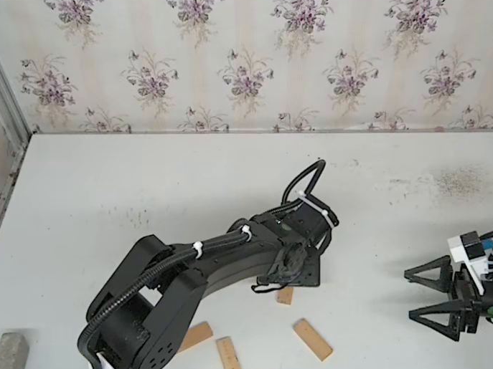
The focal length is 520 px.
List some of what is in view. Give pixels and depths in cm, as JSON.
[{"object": "wooden block", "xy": [311, 336], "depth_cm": 91.3}, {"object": "wooden block", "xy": [232, 366], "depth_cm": 87.3}]
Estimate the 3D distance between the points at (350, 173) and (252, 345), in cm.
45.8
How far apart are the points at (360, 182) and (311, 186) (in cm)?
36.2
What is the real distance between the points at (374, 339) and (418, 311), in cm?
14.9
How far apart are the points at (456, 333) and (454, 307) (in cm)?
4.4
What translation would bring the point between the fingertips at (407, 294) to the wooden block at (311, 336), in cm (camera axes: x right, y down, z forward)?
-14.8, 8.8, 6.8
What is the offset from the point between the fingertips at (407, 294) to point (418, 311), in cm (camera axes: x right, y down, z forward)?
0.3, 1.5, -5.2
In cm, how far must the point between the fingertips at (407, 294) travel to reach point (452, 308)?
8.8
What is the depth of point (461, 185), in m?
1.143
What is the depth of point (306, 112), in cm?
123.7
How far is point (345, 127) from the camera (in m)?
1.271
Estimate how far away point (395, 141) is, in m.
1.257
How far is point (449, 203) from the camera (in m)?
1.114
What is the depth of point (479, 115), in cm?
125.9
